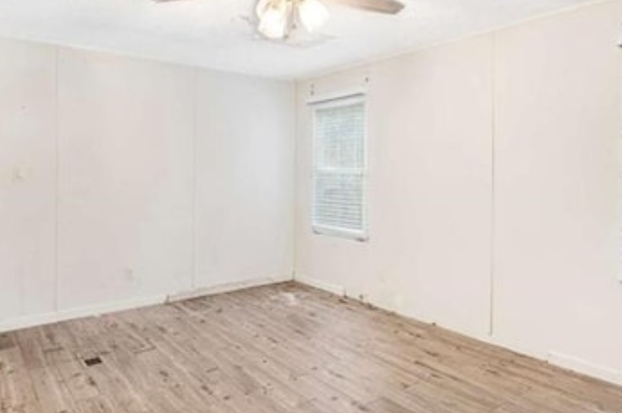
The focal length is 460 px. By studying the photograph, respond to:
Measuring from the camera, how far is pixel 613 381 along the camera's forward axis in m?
3.04

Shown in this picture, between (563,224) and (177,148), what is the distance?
3434mm

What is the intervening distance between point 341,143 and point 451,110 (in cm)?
140

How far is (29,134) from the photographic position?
12.2 feet

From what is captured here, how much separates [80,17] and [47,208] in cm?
169

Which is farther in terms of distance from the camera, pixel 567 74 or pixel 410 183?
pixel 410 183

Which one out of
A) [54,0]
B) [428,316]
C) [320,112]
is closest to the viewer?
[54,0]

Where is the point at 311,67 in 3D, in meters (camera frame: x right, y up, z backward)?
(-0.01, 1.49, -4.75)

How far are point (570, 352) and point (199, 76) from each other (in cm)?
398

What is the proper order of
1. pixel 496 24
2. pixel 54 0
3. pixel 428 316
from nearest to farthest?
pixel 54 0 → pixel 496 24 → pixel 428 316

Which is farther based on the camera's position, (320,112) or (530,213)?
(320,112)

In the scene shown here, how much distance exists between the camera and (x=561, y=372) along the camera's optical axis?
3.21 m

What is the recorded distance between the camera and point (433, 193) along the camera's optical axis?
401 cm

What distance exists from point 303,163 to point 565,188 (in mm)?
2872

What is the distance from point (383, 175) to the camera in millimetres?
4425

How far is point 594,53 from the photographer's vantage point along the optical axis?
2.97 m

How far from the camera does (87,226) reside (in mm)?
4096

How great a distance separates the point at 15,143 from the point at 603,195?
4.39 meters

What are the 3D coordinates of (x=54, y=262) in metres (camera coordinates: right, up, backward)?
(-2.24, -0.47, -3.93)

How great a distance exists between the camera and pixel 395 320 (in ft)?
13.8

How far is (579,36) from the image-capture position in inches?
119

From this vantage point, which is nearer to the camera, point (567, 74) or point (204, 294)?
point (567, 74)

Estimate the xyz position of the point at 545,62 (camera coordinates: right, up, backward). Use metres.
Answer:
(1.62, 1.02, -3.21)
